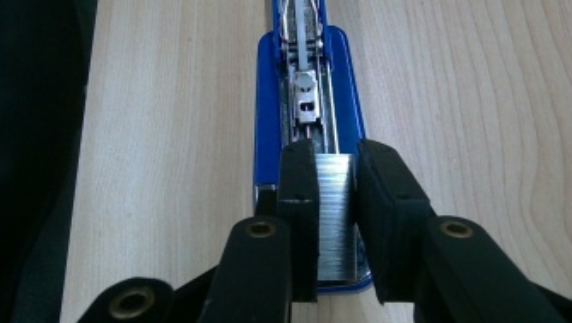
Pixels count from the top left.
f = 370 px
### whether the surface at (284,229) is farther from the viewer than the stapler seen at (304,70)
No.

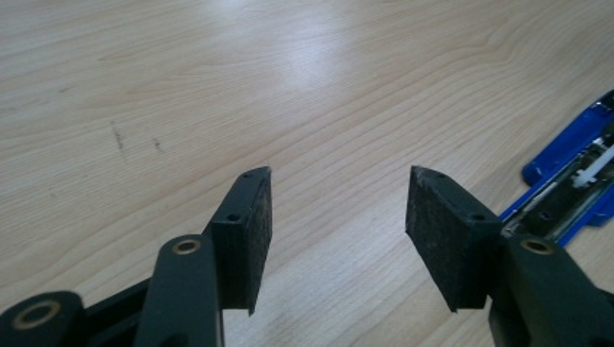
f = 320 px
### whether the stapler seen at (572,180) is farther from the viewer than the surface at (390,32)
No.

